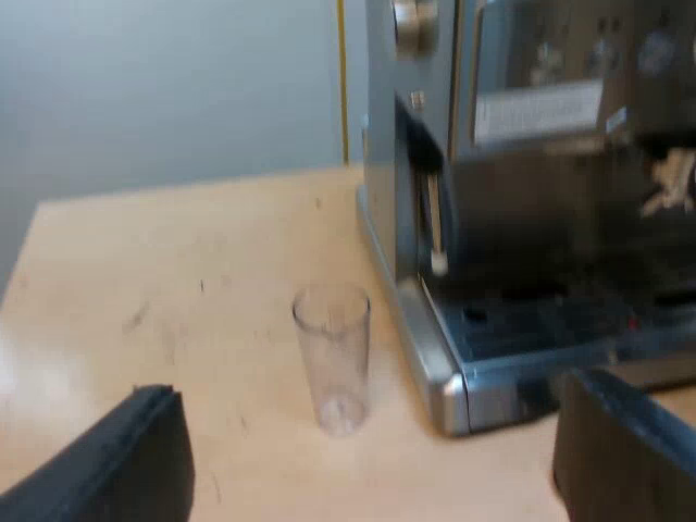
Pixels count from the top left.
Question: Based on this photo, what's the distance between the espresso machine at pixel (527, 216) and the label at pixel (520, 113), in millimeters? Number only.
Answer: 198

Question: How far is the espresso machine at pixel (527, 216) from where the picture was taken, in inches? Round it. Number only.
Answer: 21

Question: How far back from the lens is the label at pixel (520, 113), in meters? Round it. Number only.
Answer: 0.34

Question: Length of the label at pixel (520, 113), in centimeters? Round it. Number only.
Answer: 7

